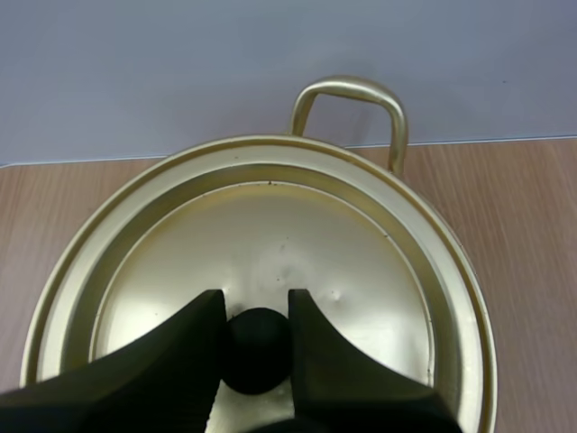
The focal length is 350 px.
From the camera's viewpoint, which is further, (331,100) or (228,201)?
(331,100)

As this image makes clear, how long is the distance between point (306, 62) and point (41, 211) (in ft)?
0.725

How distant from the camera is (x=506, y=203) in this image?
212 mm

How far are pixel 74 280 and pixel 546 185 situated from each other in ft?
0.843

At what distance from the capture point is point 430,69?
0.539 feet

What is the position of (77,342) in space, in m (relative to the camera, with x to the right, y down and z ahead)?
(-0.086, 0.050, 0.137)

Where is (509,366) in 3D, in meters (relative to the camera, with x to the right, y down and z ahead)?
(0.115, 0.081, 0.186)

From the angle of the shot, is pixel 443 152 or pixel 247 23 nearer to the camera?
pixel 247 23

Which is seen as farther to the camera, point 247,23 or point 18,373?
point 18,373

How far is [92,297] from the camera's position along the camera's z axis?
14.2cm

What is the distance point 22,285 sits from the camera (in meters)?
0.237

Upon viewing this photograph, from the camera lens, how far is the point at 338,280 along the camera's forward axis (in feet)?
0.461

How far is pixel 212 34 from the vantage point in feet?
0.471

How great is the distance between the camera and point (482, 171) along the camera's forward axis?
22.0 cm

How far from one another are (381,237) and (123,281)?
110 mm

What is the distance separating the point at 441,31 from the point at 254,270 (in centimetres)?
12.4

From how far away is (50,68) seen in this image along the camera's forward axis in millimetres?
162

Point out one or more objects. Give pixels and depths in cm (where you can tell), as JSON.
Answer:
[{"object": "lid", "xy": [271, 226], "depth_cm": 14.8}, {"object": "loop handle", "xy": [352, 90]}]
